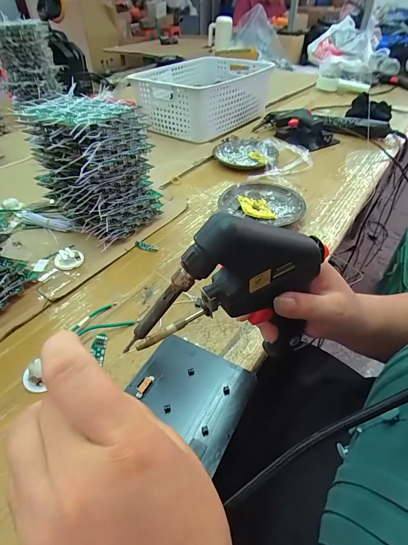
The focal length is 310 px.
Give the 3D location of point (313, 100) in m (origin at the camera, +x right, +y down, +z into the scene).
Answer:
(0.381, -0.597, 1.067)

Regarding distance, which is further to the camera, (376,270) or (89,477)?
(376,270)

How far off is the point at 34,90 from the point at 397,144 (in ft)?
3.256

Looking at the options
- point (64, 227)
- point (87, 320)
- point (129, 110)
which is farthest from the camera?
point (64, 227)

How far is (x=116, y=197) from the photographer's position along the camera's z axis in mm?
465

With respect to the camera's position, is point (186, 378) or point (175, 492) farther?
point (186, 378)

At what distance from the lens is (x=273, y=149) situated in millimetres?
714

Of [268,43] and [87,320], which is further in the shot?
[268,43]

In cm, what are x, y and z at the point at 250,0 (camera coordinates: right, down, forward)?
(29.3, -171.7, 194.4)

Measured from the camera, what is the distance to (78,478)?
10.5cm

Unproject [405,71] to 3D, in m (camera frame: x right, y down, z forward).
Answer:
(0.748, -0.748, 1.145)

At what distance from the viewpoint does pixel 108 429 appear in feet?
0.369

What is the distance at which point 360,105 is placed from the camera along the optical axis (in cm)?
83.1

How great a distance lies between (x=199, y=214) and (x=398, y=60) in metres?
1.179

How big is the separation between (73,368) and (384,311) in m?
0.283

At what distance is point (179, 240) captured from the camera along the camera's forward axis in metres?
0.501

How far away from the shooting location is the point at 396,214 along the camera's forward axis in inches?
73.71

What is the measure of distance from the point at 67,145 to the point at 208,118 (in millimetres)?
452

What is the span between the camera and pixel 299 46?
139.7 centimetres

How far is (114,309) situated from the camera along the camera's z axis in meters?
0.392

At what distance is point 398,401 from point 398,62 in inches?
57.63

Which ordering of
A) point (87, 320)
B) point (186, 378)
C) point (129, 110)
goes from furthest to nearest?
point (129, 110) > point (87, 320) > point (186, 378)

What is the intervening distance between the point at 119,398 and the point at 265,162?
0.653 metres
